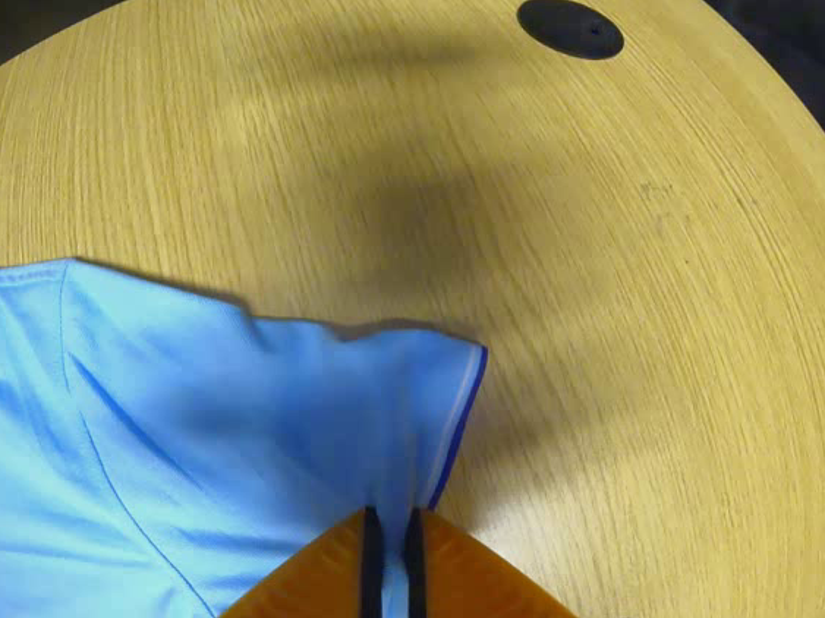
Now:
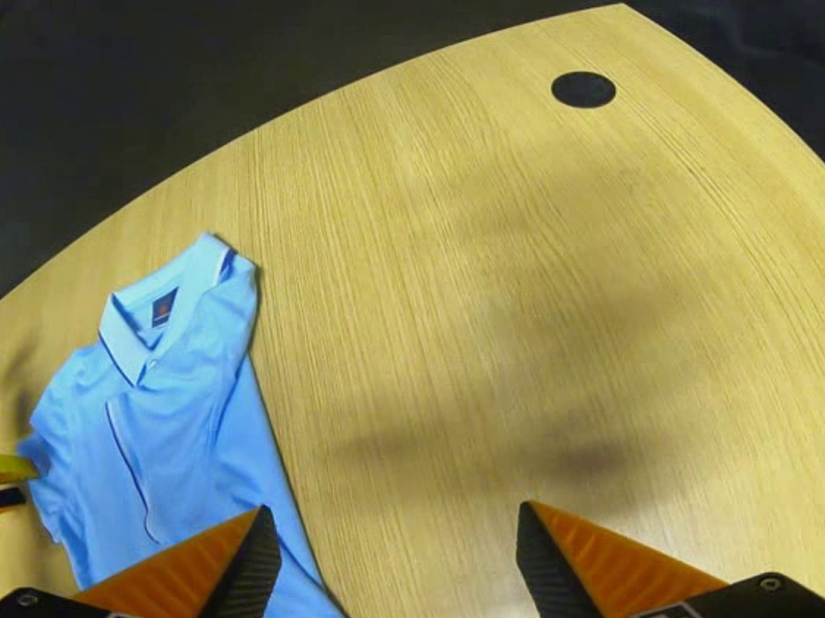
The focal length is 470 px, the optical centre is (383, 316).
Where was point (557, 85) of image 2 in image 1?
[527, 12]
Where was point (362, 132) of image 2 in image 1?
[164, 52]
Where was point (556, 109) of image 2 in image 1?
[523, 45]
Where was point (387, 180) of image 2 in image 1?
[189, 150]
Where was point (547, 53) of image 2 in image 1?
out of view
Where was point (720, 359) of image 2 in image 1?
[741, 533]
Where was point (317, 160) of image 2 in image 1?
[80, 102]
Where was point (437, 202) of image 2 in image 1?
[283, 209]
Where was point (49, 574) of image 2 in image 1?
out of view
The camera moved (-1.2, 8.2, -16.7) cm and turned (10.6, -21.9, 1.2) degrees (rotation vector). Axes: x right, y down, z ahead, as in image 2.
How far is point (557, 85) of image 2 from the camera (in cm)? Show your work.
Match in image 1: (527, 12)
Lens distortion: too large to triangulate
Depth by eye ≈ 33.6 cm
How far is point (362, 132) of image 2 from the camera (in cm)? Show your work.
Match in image 1: (164, 52)
Lens distortion: too large to triangulate
Depth by eye ≈ 39.8 cm
